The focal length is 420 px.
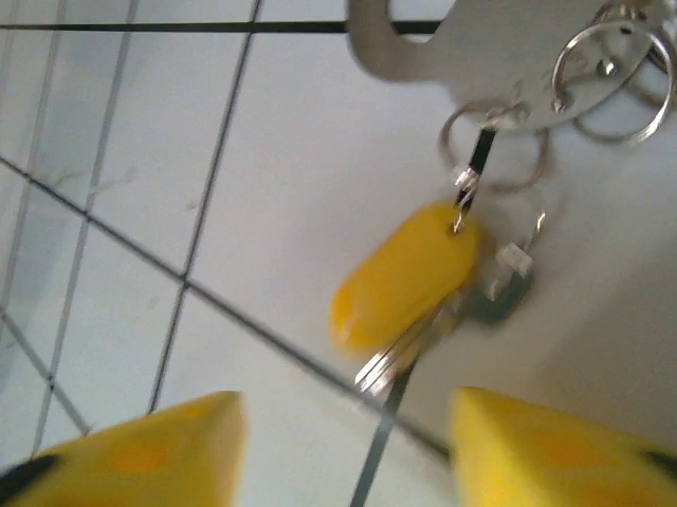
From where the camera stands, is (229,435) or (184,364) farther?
(184,364)

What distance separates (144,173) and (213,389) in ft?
0.344

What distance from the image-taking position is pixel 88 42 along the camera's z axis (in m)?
0.239

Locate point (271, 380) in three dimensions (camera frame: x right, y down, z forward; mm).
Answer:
(-22, 40, 134)

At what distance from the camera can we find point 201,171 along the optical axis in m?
0.165

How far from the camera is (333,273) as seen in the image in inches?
4.82

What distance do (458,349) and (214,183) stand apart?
0.109 m

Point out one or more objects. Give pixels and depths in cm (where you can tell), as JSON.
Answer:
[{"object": "keyring", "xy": [465, 53]}, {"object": "tiled floor", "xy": [138, 180], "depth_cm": 19.4}, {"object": "yellow-headed key", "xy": [407, 277], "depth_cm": 9.9}, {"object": "small wire ring", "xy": [492, 148]}, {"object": "keys", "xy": [497, 298], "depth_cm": 9.5}]

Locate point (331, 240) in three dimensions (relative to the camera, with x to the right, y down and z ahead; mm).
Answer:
(-2, -5, 124)

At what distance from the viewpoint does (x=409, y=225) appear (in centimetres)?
10.2

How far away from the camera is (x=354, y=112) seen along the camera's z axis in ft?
0.401

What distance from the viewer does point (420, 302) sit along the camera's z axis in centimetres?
9.8

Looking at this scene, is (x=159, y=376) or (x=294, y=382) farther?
(x=159, y=376)

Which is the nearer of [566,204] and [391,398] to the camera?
[566,204]

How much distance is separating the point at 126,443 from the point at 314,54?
0.390 ft

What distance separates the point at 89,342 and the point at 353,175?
175mm

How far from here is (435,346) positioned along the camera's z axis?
0.102 meters

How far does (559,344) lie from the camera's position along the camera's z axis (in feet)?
0.283
